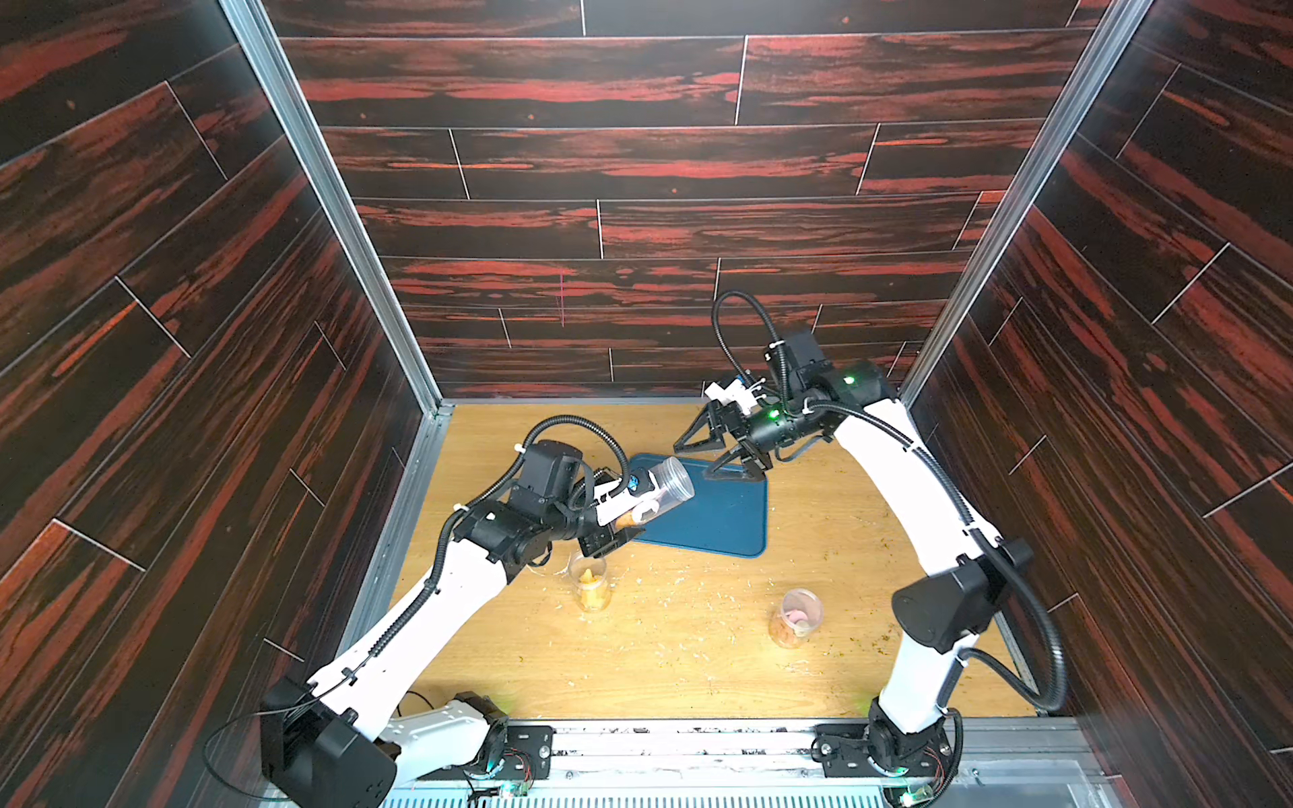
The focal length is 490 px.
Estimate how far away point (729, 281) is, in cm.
99.2
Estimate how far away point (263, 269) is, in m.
0.721
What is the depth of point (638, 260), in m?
0.946
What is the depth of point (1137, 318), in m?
0.659
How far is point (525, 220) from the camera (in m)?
0.890
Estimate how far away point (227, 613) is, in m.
0.655
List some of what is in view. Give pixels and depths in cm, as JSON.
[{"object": "clear jar with pink cookie", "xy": [799, 618], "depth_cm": 83.7}]
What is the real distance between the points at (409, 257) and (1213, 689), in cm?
136.8
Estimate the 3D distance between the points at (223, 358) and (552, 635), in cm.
63.4
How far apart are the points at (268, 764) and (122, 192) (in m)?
0.602
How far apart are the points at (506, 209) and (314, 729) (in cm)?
80.6
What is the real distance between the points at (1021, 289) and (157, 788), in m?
1.432
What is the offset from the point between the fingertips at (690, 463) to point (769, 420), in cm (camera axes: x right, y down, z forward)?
9.5, -5.8, -7.4
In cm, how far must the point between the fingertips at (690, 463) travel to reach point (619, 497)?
13.6
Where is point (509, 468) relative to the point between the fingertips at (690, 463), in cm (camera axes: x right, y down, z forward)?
-22.6, 0.2, -12.8
